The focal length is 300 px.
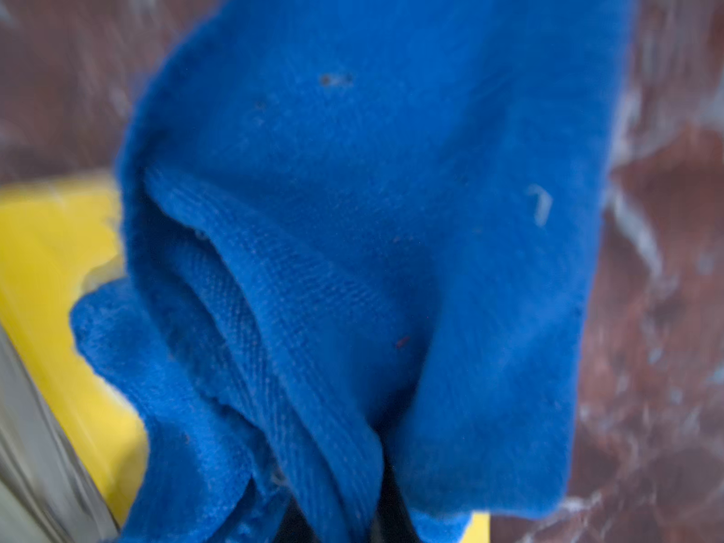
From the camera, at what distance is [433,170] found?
0.075 m

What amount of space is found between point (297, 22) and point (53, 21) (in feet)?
0.218

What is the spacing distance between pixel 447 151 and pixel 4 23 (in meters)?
0.118

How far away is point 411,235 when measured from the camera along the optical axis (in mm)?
79

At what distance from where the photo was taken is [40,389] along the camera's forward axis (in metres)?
0.096

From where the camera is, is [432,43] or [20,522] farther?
[20,522]

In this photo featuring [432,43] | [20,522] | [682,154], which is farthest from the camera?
[20,522]

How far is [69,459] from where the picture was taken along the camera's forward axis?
106mm

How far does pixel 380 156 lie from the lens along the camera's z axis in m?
0.074

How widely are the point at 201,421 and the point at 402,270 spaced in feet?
0.245

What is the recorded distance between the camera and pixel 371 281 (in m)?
0.080

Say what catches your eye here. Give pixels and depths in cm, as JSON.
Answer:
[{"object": "cloth", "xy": [388, 211], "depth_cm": 7.8}]

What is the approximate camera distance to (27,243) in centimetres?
8.1

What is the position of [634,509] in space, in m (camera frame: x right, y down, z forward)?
(0.114, 0.093, 0.134)

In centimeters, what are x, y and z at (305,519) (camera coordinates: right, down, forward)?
(-1.2, 4.7, 6.1)

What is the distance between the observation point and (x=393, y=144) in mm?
73

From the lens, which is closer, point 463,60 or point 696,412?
point 463,60

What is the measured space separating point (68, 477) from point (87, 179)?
0.105 m
